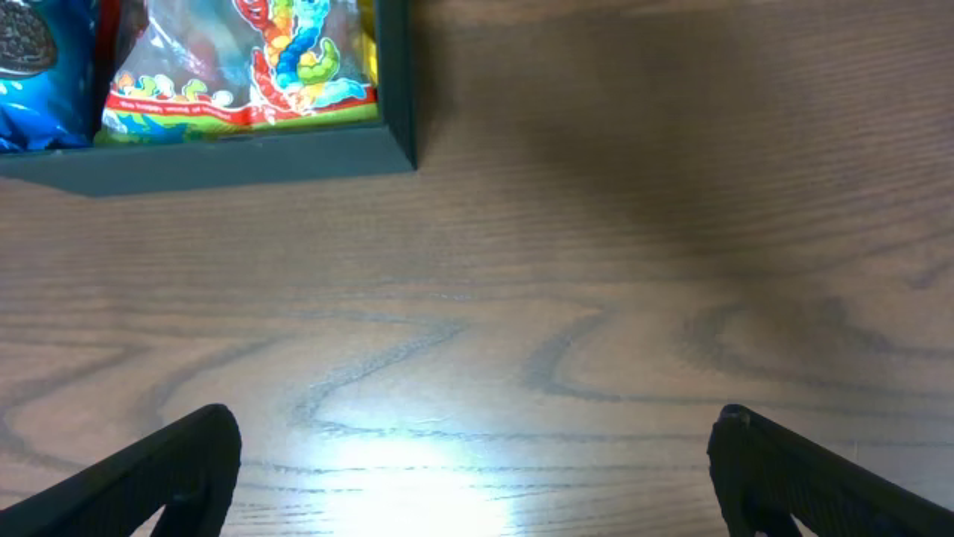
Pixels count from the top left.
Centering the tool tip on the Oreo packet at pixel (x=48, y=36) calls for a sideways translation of 7.6 inches left.
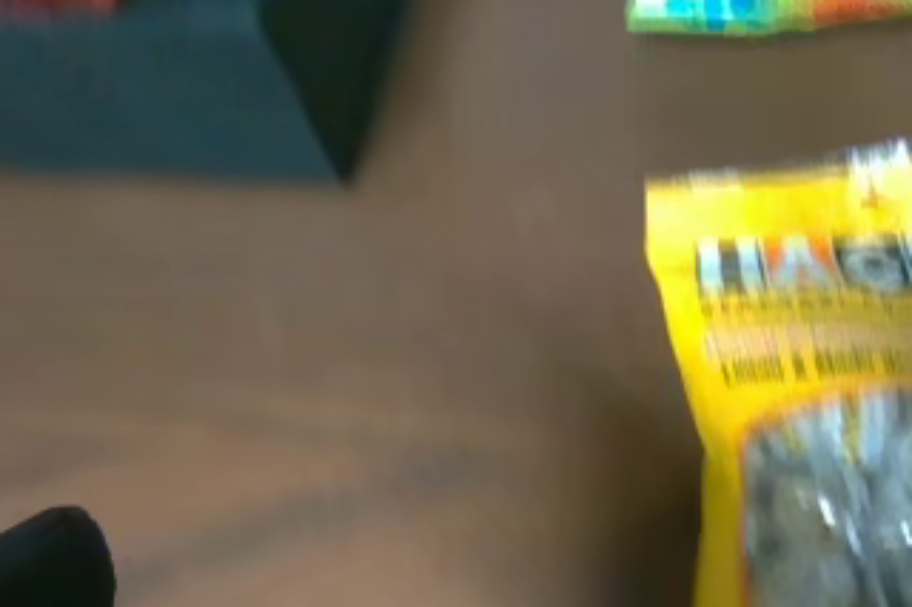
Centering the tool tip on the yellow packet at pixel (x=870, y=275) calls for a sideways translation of 3.2 inches right.
